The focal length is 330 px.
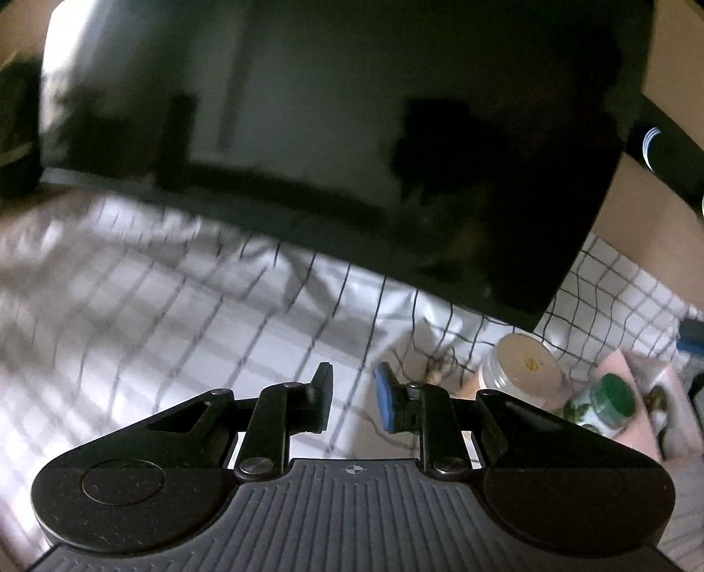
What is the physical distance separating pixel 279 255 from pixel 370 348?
0.165 metres

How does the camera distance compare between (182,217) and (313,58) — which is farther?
(182,217)

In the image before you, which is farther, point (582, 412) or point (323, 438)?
point (582, 412)

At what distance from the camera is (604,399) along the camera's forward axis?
27.4 cm

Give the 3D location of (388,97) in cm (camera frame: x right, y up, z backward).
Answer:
(2.9, 15.7, -23.5)

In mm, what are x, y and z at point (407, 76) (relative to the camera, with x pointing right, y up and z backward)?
(44, 170, -221)

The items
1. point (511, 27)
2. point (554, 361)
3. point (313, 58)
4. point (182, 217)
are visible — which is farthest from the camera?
point (182, 217)

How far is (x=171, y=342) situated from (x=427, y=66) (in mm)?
320

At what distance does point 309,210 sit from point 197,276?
0.146 m

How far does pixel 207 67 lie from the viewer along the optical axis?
0.793 feet

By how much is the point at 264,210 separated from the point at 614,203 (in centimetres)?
45.9

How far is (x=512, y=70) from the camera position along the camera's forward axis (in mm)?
196

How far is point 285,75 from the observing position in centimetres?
23.9

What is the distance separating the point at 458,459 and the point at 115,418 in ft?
0.956

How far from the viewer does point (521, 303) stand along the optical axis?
0.301 m

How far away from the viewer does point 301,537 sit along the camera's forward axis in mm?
42

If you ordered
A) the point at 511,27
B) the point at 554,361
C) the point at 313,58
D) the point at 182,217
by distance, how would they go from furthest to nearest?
the point at 182,217, the point at 554,361, the point at 313,58, the point at 511,27

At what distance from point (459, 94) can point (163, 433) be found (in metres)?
0.277

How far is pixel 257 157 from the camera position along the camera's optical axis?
289mm

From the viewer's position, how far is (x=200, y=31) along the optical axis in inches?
8.66

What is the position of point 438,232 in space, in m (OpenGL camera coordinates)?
(0.078, 0.052, -0.289)

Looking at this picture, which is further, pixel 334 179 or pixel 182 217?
pixel 182 217

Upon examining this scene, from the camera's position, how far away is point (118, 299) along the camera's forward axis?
27.7 centimetres
